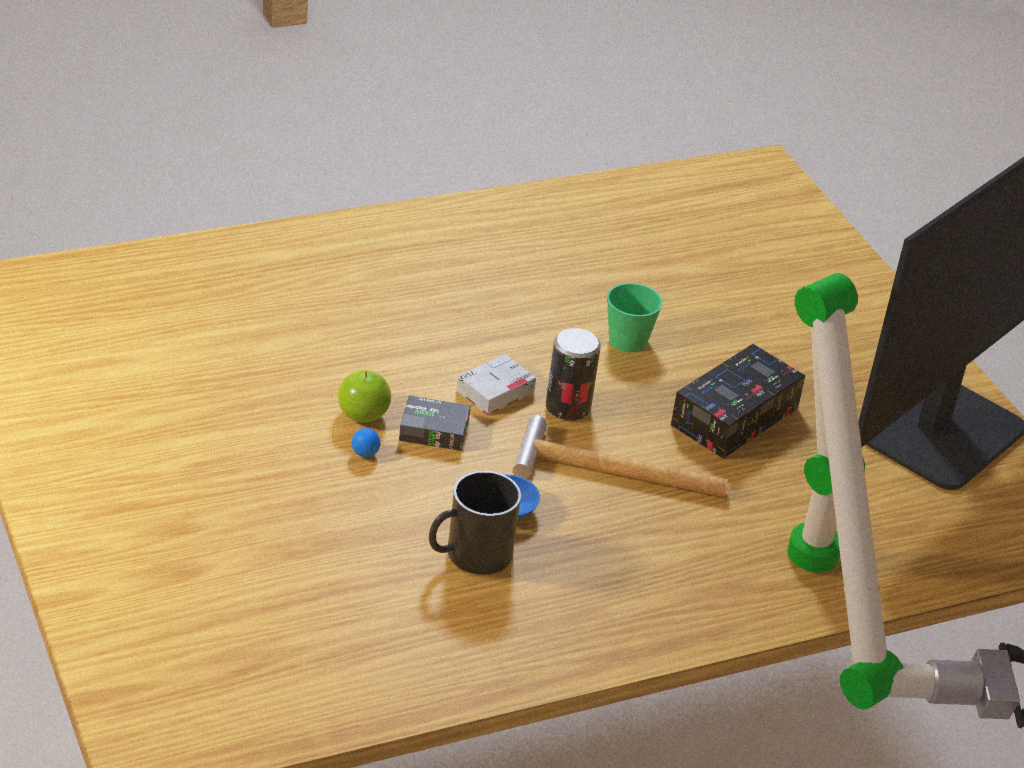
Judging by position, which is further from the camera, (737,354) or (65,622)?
(737,354)

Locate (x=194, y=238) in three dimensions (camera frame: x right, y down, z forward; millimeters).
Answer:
(-490, -225, 3370)

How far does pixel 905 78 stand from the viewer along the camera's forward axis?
5760 mm

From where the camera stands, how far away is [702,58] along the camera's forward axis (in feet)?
18.830

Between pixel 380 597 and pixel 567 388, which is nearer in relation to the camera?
pixel 380 597

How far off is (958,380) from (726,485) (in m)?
0.397

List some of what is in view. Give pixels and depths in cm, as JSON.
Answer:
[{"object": "mug", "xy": [480, 523], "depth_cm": 278.7}]

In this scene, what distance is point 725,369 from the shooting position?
123.41 inches

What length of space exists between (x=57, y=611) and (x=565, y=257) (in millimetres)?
1076

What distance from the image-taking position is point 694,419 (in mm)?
3082

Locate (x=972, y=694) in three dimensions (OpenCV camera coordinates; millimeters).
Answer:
(553, 373, 2621)

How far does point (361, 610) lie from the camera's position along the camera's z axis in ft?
9.084

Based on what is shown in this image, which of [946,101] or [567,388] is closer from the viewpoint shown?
[567,388]

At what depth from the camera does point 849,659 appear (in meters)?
4.032

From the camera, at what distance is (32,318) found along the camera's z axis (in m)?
3.174

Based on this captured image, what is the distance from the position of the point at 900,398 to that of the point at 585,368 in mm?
436

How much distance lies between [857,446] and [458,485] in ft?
1.697

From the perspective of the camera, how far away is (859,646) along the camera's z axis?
262.2 cm
